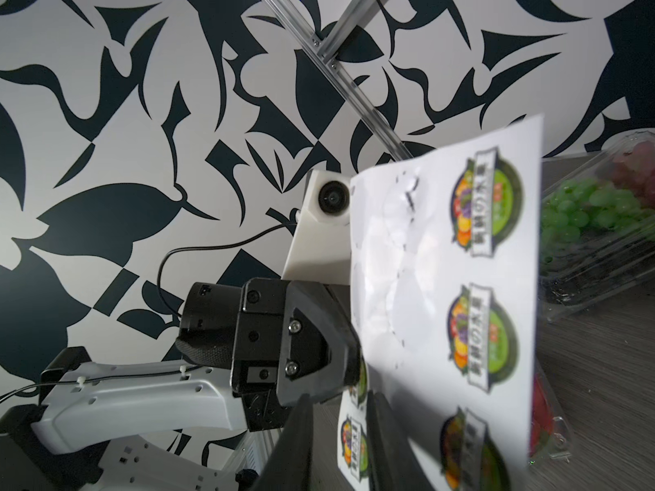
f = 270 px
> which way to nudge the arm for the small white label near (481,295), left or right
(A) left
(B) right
(B)
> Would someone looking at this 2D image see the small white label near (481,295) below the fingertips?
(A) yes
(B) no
(B)
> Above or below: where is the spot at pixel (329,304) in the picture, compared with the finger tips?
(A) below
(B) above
(B)
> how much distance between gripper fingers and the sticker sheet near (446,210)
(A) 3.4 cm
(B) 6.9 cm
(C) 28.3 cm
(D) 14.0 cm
(B)
